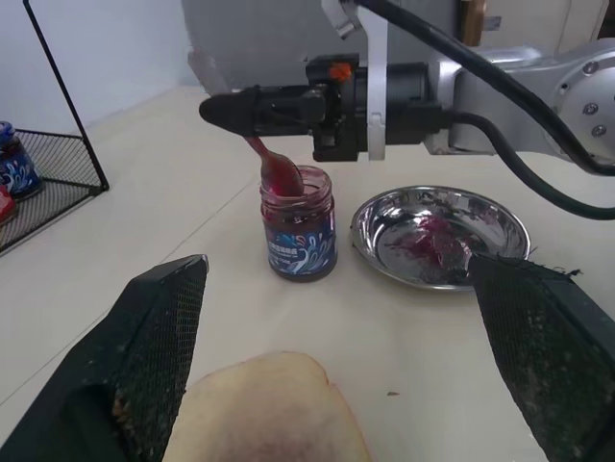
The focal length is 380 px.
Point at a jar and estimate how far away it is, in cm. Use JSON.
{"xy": [300, 223], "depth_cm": 27.3}
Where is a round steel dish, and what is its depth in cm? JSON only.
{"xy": [417, 233], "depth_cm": 34.0}
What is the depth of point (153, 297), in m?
0.070
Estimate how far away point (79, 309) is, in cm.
30.2
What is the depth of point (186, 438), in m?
0.201
